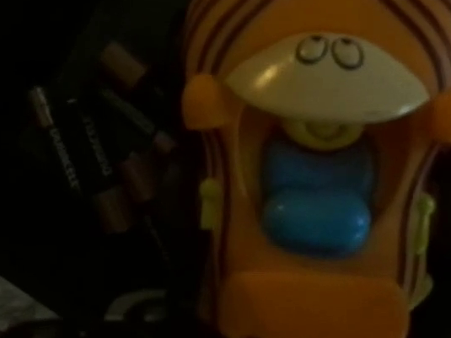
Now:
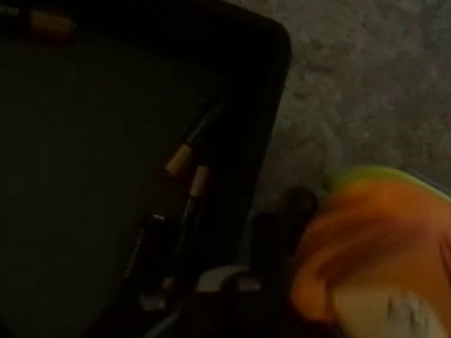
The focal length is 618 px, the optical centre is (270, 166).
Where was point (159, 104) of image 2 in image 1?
out of view
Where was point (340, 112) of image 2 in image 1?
out of view
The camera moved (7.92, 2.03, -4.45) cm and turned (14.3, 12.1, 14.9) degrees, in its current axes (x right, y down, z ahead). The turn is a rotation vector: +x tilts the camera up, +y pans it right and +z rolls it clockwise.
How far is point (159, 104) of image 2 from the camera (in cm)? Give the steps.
Same point in image 1: out of view, so can't triangulate
Depth by eye ≈ 27.1 cm
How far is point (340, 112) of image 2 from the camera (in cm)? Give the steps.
Same point in image 1: out of view, so can't triangulate
Depth by eye ≈ 28.8 cm
